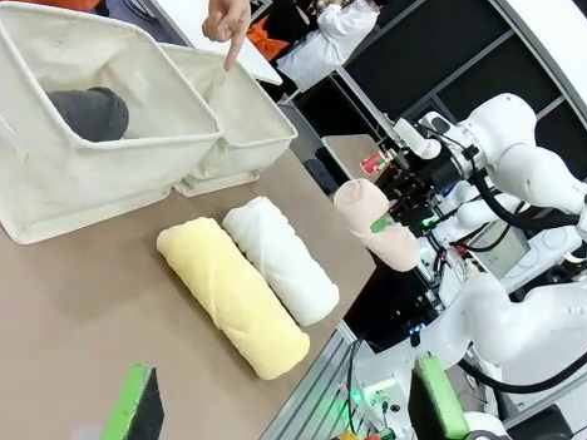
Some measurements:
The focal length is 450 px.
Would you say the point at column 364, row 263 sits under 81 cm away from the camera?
no

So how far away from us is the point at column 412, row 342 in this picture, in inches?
38.3

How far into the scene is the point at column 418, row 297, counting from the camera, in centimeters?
200.6

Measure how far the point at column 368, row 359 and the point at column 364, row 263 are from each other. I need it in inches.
9.1

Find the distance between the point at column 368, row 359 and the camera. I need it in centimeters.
104.5

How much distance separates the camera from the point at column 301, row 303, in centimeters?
66.6

